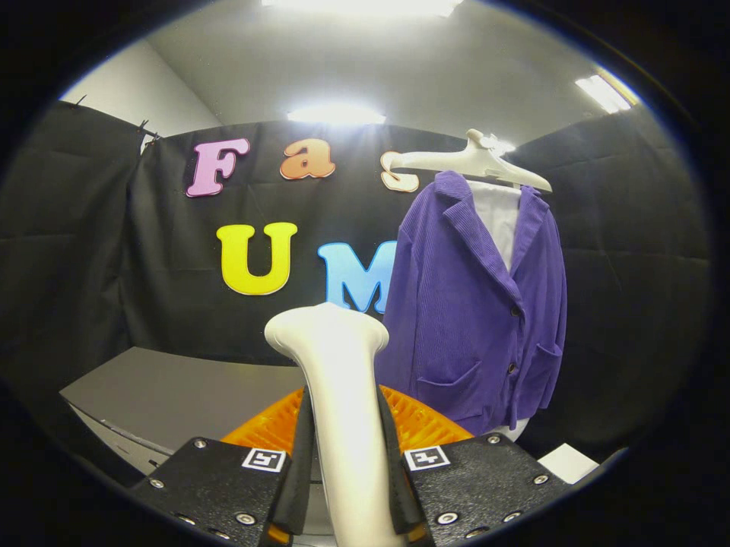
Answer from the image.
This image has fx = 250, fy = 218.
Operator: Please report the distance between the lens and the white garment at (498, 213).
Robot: 35.6 centimetres
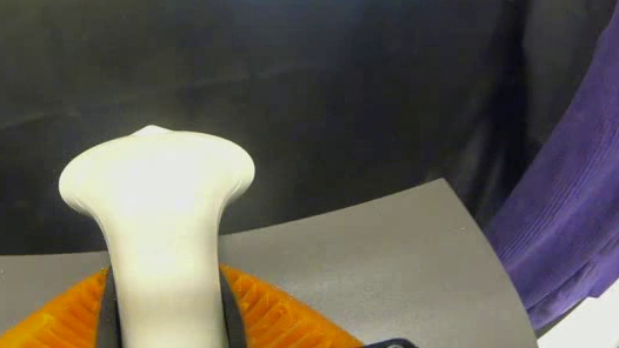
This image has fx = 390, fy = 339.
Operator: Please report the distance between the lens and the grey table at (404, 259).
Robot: 20.4 centimetres
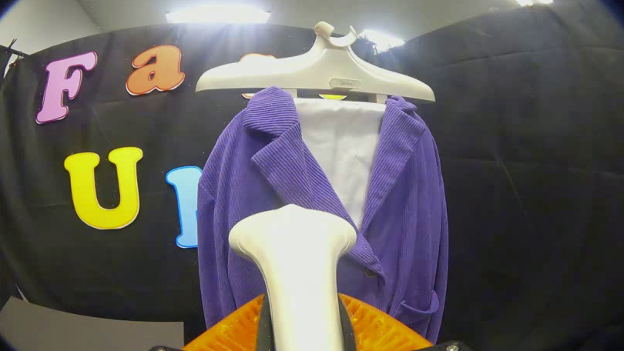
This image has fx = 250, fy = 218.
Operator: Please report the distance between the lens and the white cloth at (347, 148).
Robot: 31.5 centimetres
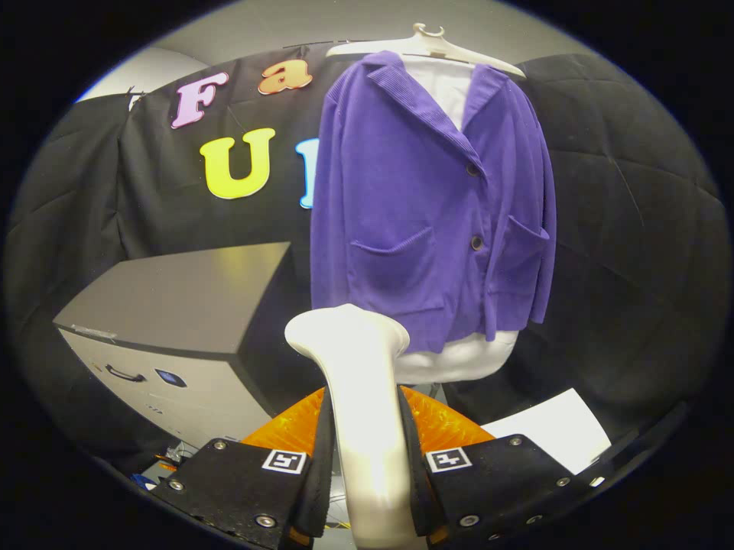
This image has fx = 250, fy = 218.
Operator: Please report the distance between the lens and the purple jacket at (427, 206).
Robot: 31.0 centimetres
